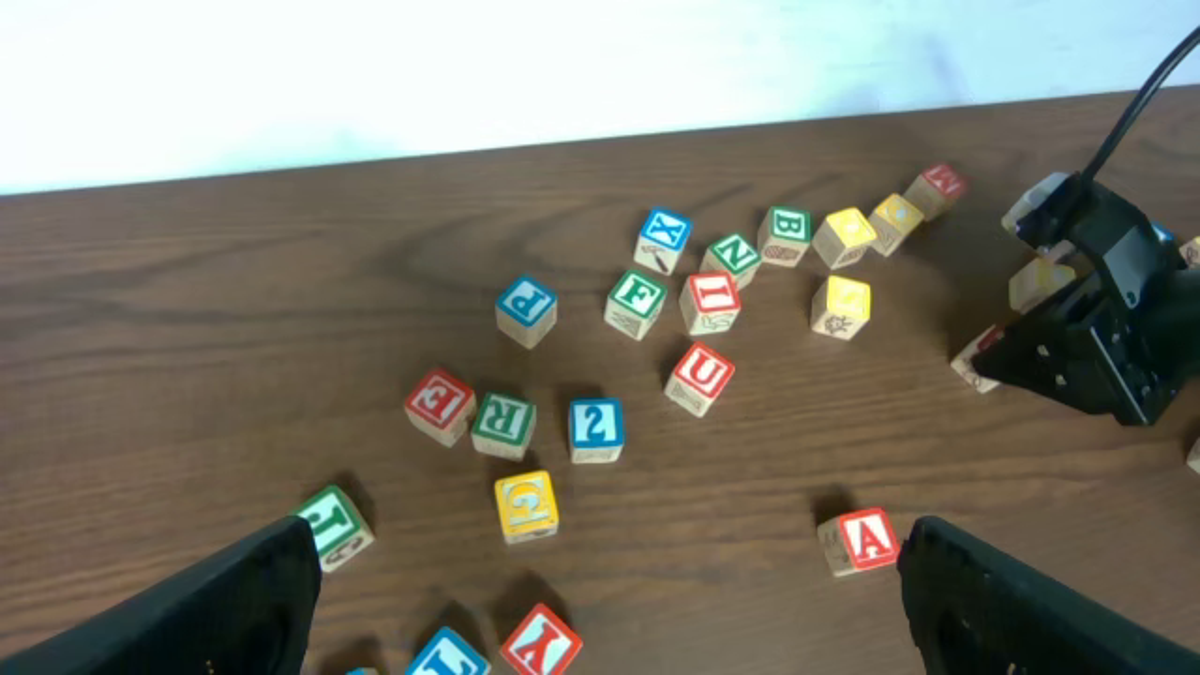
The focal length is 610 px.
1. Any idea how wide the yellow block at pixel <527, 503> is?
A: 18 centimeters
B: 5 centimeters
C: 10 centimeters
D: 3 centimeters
D
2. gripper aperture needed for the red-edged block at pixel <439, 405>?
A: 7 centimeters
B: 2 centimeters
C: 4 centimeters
C
